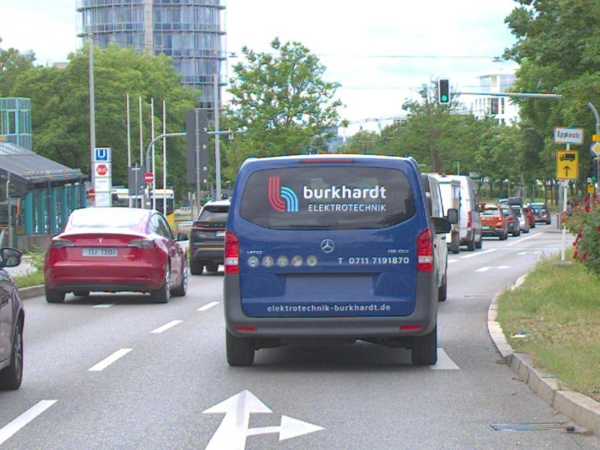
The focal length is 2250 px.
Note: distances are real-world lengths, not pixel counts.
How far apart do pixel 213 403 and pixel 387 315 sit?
9.37 feet

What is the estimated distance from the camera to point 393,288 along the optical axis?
18903 mm

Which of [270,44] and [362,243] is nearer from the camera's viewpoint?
[362,243]

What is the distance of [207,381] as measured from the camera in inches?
725

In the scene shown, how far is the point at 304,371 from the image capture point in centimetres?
1941

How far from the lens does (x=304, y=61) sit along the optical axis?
79.9 meters

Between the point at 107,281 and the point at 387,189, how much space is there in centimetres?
1427

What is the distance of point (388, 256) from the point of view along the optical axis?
18.9 metres

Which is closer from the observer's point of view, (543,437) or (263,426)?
(543,437)

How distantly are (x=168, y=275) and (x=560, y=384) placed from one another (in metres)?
16.9

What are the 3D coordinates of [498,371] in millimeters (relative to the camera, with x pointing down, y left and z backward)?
(1249, -1697, -19261)

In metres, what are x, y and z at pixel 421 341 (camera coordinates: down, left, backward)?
(1.02, -1.07, -19.75)

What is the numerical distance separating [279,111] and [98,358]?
58.7m

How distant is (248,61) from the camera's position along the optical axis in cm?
7975

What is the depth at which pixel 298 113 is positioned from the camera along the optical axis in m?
79.5

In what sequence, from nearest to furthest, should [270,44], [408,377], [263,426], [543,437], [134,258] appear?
[543,437], [263,426], [408,377], [134,258], [270,44]

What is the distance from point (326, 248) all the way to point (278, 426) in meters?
4.37

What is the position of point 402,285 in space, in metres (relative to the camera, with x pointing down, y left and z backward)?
(0.51, -0.87, -18.90)

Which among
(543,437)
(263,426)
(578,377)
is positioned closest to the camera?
(543,437)

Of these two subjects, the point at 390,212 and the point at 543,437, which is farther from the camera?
the point at 390,212

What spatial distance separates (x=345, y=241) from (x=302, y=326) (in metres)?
0.79

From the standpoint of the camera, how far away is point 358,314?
18.9 meters

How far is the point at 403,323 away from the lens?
61.9 feet
